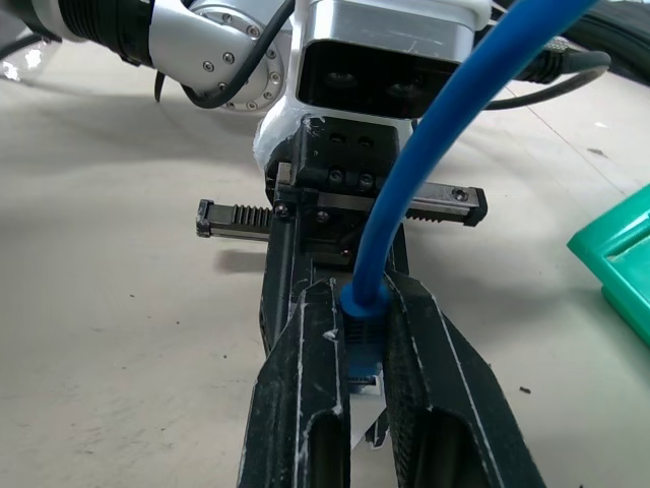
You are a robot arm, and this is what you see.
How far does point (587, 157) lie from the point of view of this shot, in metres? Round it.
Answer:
0.26 metres
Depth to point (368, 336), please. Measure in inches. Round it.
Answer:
3 inches
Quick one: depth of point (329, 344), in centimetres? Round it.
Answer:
7 centimetres
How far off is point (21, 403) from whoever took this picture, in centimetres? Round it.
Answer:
12 centimetres
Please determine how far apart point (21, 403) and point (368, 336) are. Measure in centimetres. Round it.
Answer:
11 centimetres
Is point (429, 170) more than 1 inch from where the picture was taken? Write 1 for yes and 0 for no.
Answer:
1
